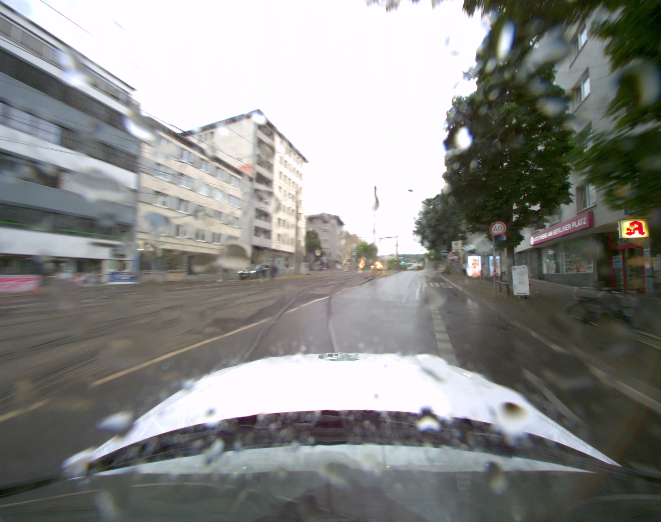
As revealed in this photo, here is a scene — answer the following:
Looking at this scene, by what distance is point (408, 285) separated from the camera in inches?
681

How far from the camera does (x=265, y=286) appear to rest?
54.0 ft

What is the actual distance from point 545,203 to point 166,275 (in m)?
26.3

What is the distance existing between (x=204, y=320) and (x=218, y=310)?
54.8 inches

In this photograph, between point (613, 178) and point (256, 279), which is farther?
point (256, 279)

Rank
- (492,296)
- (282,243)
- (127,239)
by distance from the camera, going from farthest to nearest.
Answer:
(282,243)
(127,239)
(492,296)

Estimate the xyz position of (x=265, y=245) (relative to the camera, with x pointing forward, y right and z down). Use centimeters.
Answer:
(3912, -1104, -221)

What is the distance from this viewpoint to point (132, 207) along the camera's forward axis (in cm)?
2180

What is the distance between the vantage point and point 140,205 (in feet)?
73.5

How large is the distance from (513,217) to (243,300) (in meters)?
12.1

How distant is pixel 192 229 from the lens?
27453mm

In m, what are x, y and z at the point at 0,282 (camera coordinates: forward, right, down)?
(13.09, -17.69, 1.17)

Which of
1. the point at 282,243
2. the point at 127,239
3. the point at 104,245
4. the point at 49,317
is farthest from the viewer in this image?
the point at 282,243

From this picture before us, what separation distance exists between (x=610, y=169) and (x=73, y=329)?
35.6ft

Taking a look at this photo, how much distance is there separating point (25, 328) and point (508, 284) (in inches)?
629

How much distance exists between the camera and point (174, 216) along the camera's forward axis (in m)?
25.5

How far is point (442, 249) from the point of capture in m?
40.0

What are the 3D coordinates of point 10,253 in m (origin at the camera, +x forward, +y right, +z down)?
(15.29, -20.09, -0.35)

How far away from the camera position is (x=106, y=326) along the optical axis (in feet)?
19.5

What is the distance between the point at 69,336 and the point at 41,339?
1.22 ft

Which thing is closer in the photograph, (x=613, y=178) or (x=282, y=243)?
(x=613, y=178)

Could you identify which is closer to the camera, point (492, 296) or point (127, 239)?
point (492, 296)

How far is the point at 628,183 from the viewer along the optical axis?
3.79 metres
